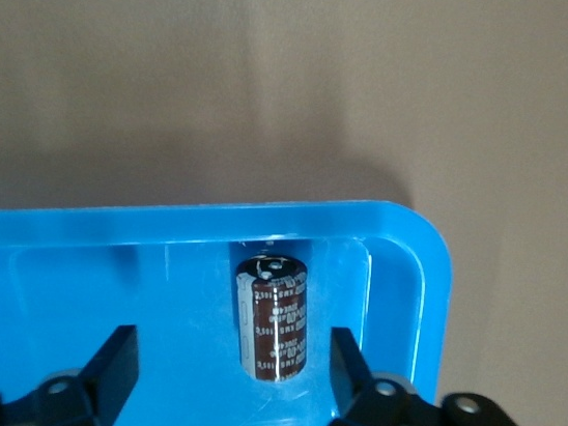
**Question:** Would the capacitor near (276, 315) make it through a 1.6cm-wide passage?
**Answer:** No

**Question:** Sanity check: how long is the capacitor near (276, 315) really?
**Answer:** Roughly 5.3cm

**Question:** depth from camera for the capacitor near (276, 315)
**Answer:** Roughly 16.0cm

